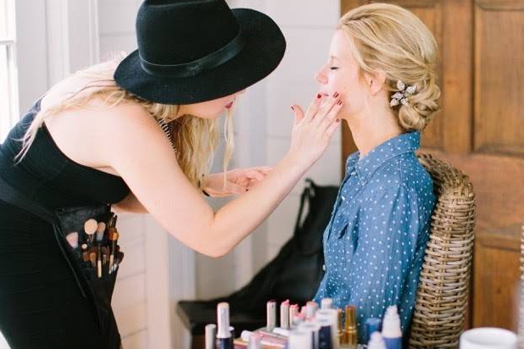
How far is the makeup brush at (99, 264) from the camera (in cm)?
207.4
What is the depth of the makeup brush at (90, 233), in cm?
203.9
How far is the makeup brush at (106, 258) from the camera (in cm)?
208.8
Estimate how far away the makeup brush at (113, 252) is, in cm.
211.1
